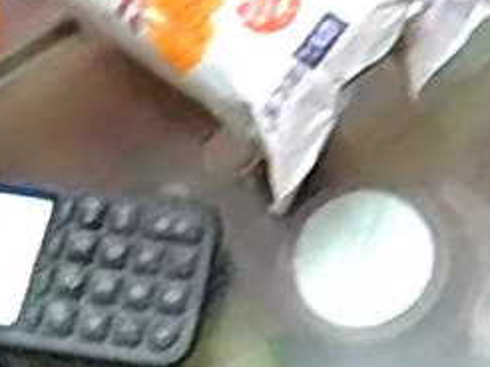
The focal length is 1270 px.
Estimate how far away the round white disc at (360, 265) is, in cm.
55.6
